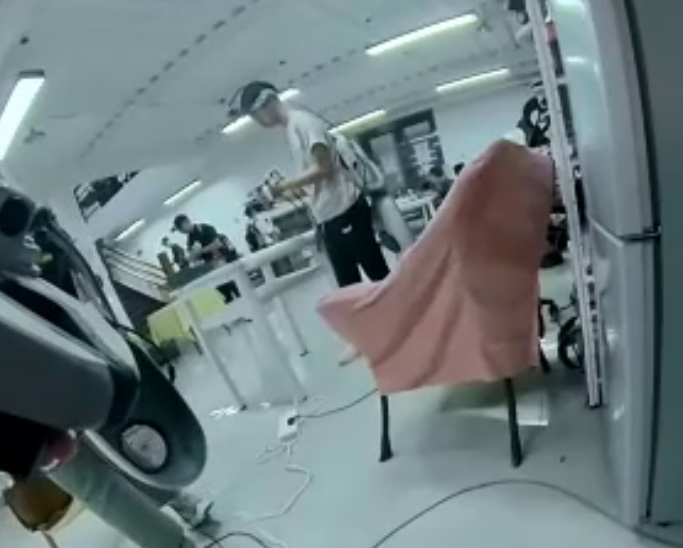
the point at (x=541, y=431) rearward offset from the point at (x=674, y=446) (inches) = 24
measured depth of the point at (x=384, y=428) (inches) = 53
line length the point at (x=160, y=536) to the point at (x=541, y=431) (inches) = 59
the point at (x=327, y=352) or the point at (x=391, y=301) farther away = point at (x=327, y=352)
the point at (x=160, y=536) distance to camera (inches) = 48
camera depth of the point at (x=674, y=438) (inches) = 18
